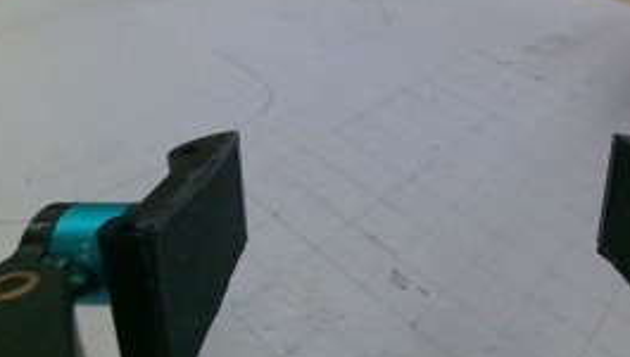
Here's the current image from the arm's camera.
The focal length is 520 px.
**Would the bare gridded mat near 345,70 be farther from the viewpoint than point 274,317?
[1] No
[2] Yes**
2

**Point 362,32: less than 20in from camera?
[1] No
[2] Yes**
2

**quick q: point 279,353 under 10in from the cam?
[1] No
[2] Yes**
2

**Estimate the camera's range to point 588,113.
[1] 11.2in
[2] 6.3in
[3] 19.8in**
1

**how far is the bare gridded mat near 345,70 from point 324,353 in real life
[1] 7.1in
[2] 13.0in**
1

